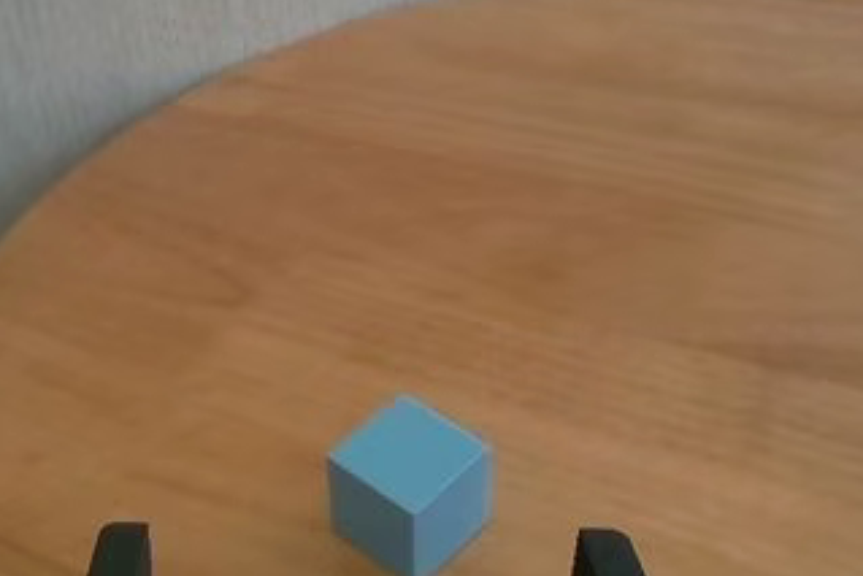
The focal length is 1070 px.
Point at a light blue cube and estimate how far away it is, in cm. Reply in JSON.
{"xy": [412, 493], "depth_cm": 25.8}
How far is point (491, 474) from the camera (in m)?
0.276
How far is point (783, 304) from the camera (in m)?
0.346
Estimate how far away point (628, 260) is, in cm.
37.1
